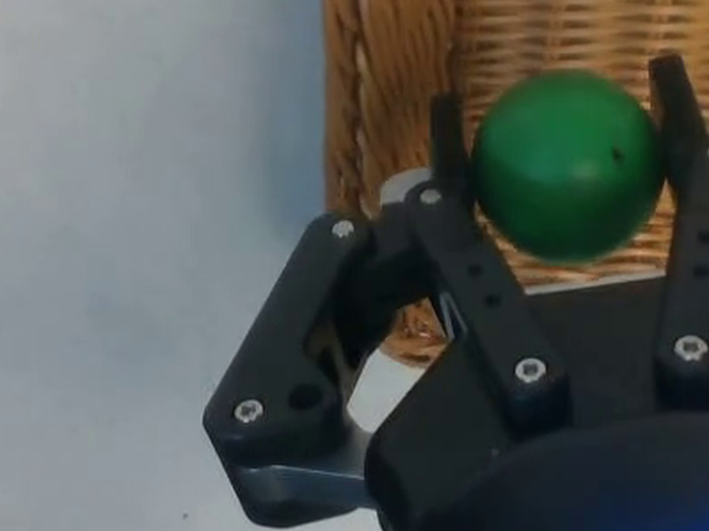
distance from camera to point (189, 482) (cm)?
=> 51.5 cm from the camera.
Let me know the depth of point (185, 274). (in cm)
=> Approximately 42.0 cm.
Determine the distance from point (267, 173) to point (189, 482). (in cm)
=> Estimated: 19.5 cm.
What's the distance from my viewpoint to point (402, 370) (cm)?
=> It's about 44.8 cm away.
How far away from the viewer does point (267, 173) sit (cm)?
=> It's 38.2 cm away.
